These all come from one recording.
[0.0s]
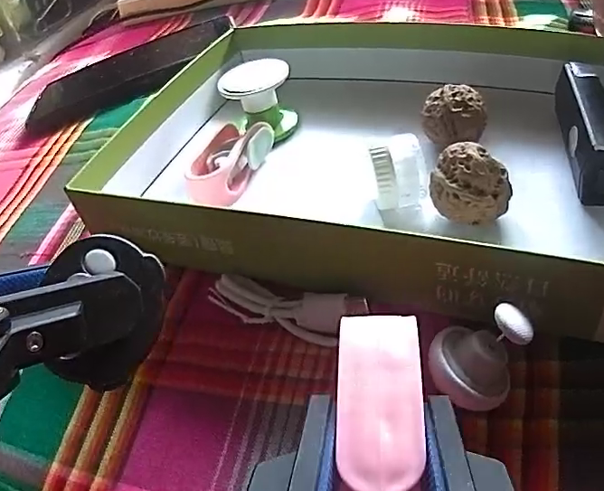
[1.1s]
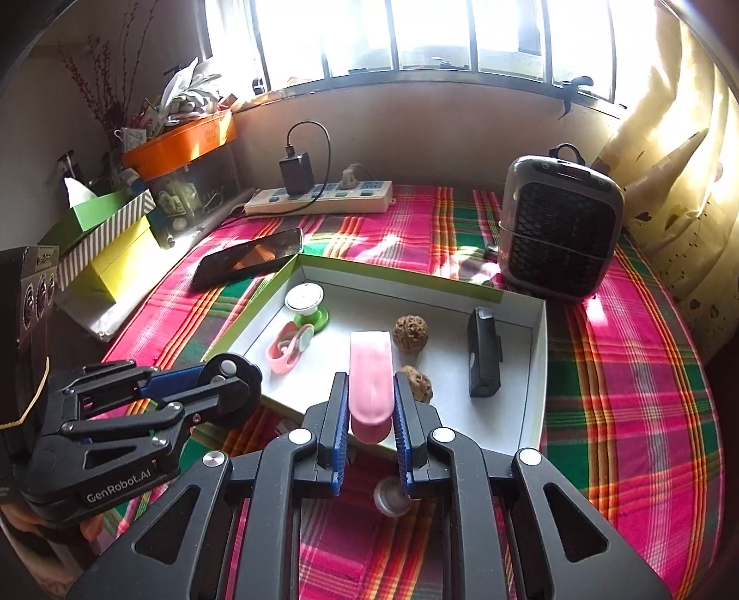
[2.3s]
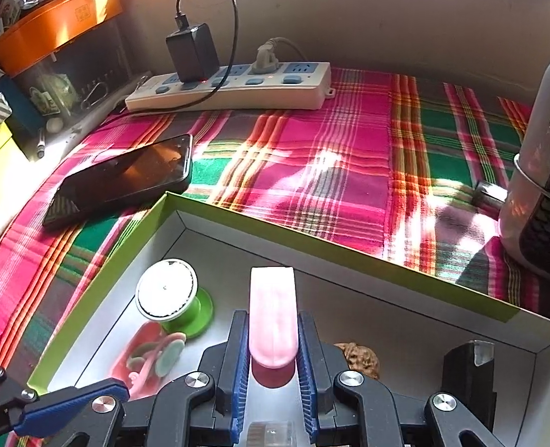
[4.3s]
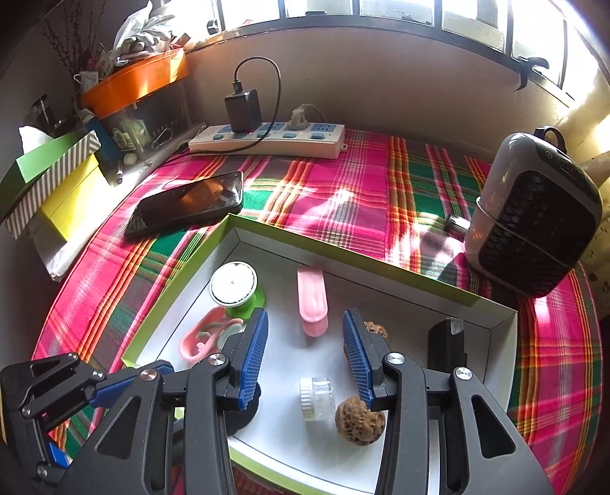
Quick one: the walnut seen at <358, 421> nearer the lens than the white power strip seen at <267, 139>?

yes

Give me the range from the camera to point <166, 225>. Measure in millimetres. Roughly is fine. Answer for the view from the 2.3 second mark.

188 millimetres

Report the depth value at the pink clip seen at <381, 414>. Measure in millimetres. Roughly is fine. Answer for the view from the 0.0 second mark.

105 millimetres

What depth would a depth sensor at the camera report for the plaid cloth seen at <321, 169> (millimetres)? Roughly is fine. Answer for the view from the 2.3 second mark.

227 millimetres

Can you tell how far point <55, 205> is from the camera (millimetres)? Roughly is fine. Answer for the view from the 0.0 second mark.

285 millimetres

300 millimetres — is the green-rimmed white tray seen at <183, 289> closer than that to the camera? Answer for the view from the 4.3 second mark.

yes

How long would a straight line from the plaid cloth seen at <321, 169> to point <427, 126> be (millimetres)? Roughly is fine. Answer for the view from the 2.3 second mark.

123 millimetres

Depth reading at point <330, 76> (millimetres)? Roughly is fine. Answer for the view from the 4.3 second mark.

332 millimetres

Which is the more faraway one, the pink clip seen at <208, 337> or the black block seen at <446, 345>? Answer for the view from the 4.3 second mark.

the pink clip

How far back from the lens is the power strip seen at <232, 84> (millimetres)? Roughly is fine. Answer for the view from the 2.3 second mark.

305 millimetres

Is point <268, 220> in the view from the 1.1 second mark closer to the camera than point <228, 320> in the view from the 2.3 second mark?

no

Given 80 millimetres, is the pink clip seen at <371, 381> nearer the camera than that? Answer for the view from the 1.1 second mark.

no

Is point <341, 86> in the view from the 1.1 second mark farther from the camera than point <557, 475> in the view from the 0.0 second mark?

yes

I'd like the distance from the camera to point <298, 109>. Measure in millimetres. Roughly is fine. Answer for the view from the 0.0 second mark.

283 millimetres

